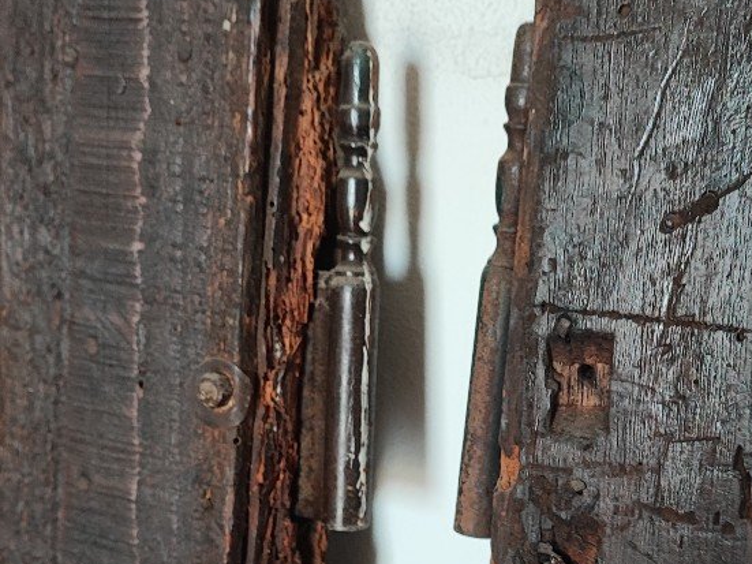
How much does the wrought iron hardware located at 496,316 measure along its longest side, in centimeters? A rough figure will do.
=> Best guess, 14 centimeters.
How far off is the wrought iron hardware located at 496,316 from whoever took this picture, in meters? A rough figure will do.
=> The wrought iron hardware located at 496,316 sits about 0.50 meters away.
